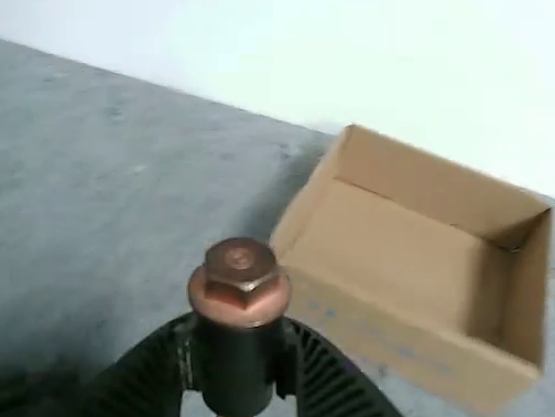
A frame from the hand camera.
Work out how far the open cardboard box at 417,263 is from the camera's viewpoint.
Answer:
35.8 centimeters.
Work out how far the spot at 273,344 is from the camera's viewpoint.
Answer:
10.9 centimeters.
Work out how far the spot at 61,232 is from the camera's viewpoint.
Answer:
32.2 centimeters.
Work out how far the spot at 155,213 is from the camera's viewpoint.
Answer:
35.0 centimeters.
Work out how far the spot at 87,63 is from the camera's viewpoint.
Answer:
46.8 centimeters.
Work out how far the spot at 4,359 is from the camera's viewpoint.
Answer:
25.1 centimeters.
